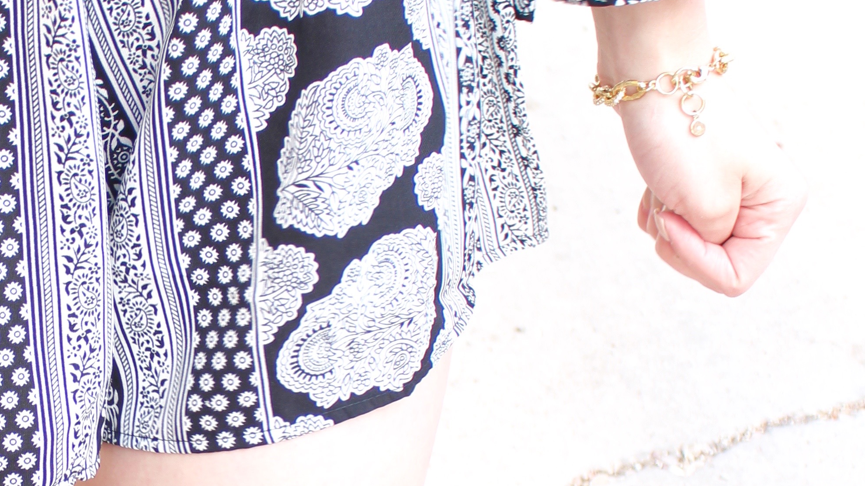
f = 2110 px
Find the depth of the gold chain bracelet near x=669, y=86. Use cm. 87.4 centimetres
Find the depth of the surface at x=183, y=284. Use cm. 80.4 centimetres
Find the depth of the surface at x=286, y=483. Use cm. 82.8 centimetres
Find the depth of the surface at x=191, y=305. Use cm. 80.6 centimetres
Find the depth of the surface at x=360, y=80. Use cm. 76.8 centimetres
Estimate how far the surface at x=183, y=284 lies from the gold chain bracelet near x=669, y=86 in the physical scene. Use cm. 23.2 centimetres
